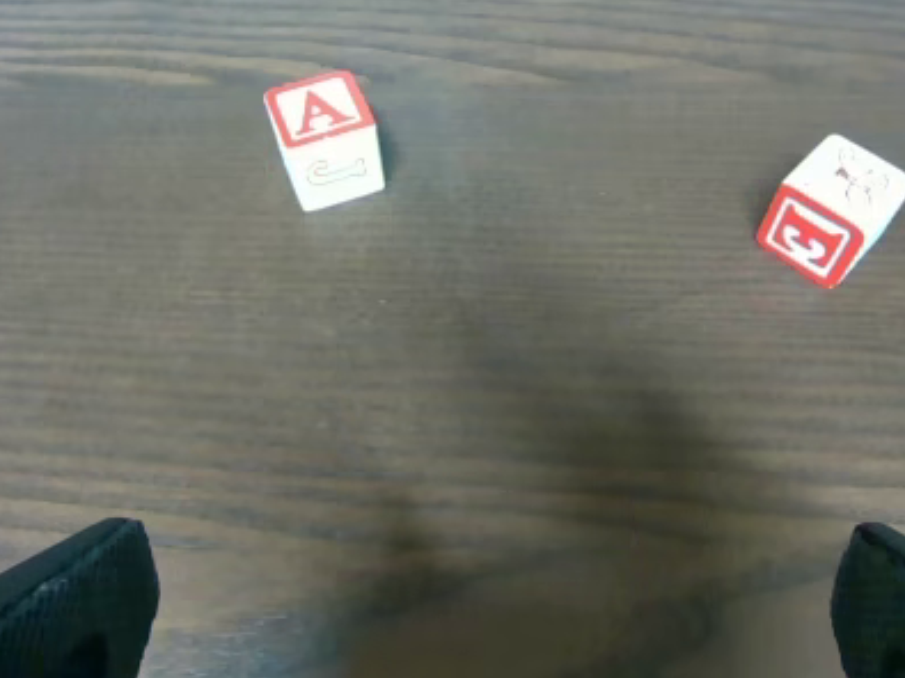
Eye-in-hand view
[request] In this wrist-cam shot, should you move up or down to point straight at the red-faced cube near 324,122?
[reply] up
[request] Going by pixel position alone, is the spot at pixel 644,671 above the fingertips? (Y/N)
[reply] N
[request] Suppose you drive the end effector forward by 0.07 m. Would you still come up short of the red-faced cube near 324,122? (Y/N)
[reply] Y
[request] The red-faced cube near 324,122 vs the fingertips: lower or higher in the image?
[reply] higher
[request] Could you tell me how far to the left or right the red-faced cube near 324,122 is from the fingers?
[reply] 0.052 m to the left
